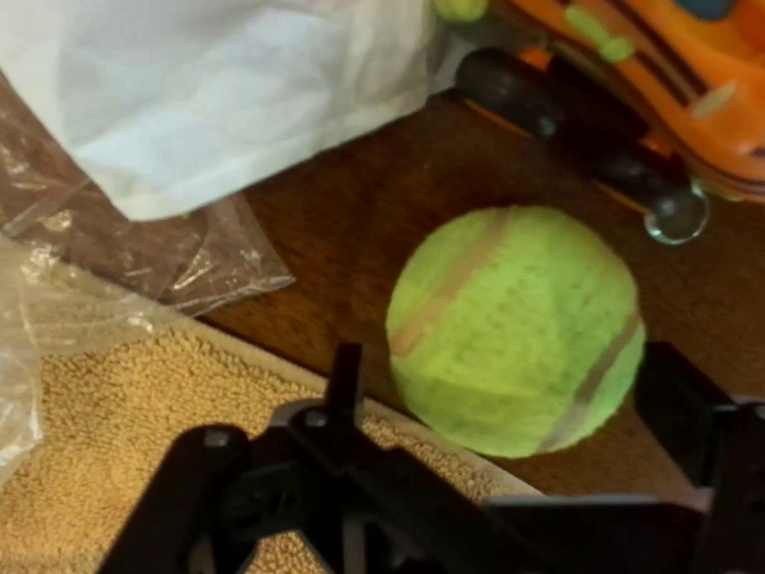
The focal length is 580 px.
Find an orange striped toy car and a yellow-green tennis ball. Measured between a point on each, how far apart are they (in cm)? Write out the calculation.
Orange striped toy car: pixel (750, 103), depth ≈ 10.9 cm
Yellow-green tennis ball: pixel (515, 332), depth ≈ 13.7 cm
Difference in the image plane ≈ 5.9 cm
Depth difference = 13.7 - 10.9 = 2.8 cm
Straight-line distance = √(difference in the image plane² + depth difference²) = √(5.9² + 2.8²) = 6.5 cm
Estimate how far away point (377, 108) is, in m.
0.136
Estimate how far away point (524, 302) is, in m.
0.137
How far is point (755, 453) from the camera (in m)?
0.100
